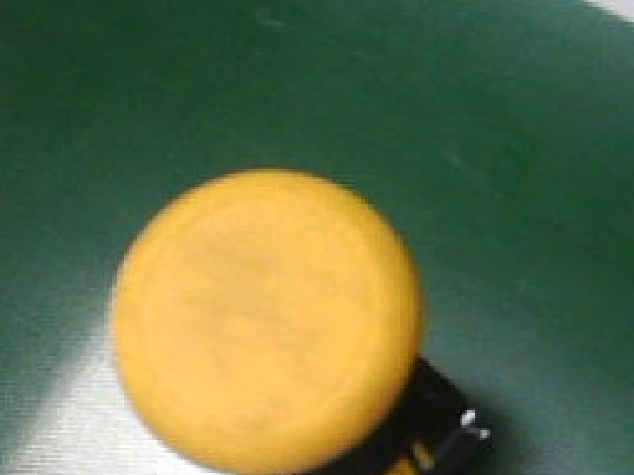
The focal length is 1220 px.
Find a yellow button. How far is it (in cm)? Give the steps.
Location: (264, 324)
Edge pixels: (110, 323), (421, 323)
Size in pixels = 421 - 110 = 311 px
Physical size ~ 3.7 cm
Depth = focal length * physical size / size in pixels = 1220 * 3.7 / 311 = 14.5 cm
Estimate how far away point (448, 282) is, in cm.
21.8
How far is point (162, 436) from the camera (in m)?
0.142
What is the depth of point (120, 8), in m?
0.240
